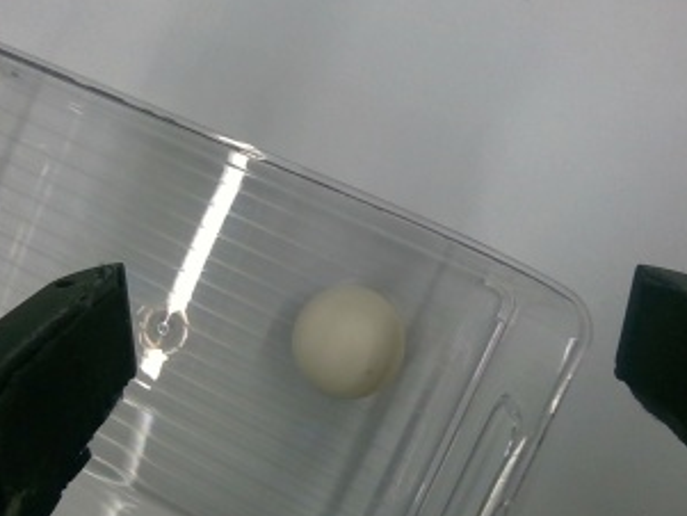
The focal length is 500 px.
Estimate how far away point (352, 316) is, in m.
0.203
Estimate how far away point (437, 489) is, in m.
0.209
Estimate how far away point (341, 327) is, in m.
0.203
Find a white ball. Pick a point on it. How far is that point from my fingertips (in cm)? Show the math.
Where the fingertips would meet: pixel (373, 282), depth ≈ 11.4 cm
White ball: pixel (350, 334), depth ≈ 20.2 cm
Forward = object depth − fingertip depth = 20.2 − 11.4 = 8.8 cm
Right of the fingertips ≈ -0.2 cm
Down from the fingertips ≈ 2.7 cm
Distance = √(forward² + right² + down²) = √(8.8² + (-0.2)² + 2.7²) = 9.2 cm
